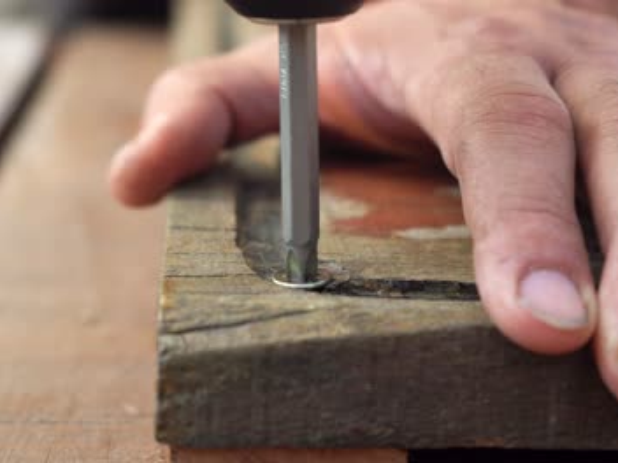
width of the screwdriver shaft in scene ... 0.6 cm
